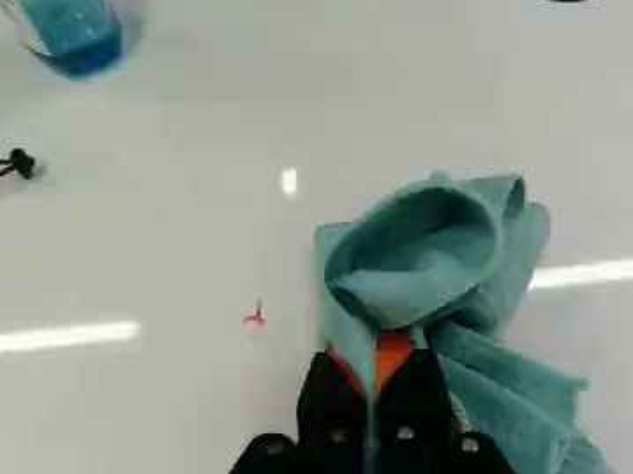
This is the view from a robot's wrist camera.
Looking at this photo, what's the depth of pixel 568,36? Answer: 13.8in
Looking at this photo, what's the depth of the towel at 538,436? Answer: 5.3in
Looking at this photo, what's the depth of pixel 547,406? Answer: 5.8in
Looking at this photo, what's the depth of pixel 166,145? Answer: 12.7in
Looking at this photo, what's the depth of pixel 362,83? Answer: 13.4in
